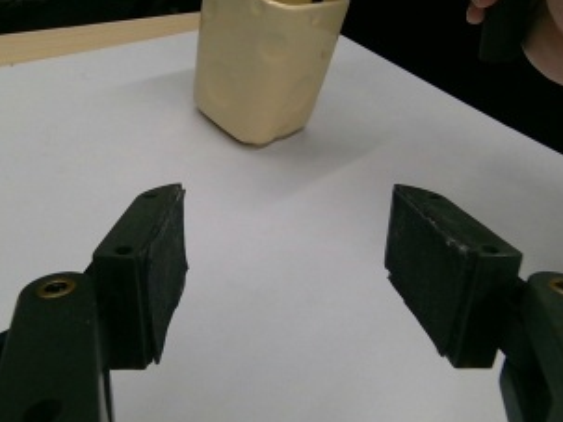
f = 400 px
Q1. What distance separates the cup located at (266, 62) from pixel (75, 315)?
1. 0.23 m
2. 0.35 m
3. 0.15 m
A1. 1

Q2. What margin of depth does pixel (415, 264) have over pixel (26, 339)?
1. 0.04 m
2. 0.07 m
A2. 1

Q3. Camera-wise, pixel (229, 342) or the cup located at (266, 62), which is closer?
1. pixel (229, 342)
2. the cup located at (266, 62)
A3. 1

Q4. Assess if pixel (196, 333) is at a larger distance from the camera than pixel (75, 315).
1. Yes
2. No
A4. 1

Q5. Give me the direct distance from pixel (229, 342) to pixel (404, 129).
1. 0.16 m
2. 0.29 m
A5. 2

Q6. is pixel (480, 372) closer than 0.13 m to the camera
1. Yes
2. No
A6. 2

